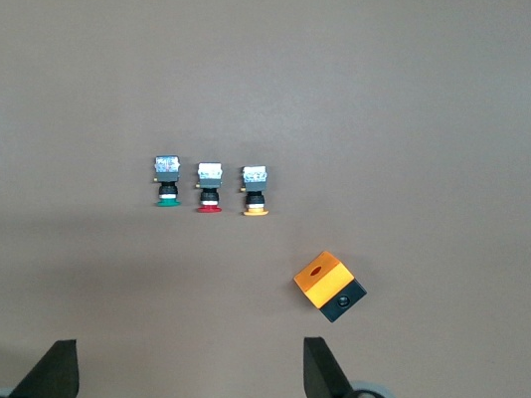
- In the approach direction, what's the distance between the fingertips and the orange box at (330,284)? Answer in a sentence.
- The fingertips would draw even with the orange box at (330,284) after a forward move of 15.6 inches.
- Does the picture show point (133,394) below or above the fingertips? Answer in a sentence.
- Point (133,394) appears below the fingertips in the picture.
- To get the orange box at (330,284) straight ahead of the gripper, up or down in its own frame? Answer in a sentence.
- In the tool frame, the vertical direction toward the orange box at (330,284) is down.
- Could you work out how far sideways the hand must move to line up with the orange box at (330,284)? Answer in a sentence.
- Taken left-right from the claw, the orange box at (330,284) is located 7.3 inches to the right.
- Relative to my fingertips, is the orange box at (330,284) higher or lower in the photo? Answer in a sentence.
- The orange box at (330,284) is higher in the photo.
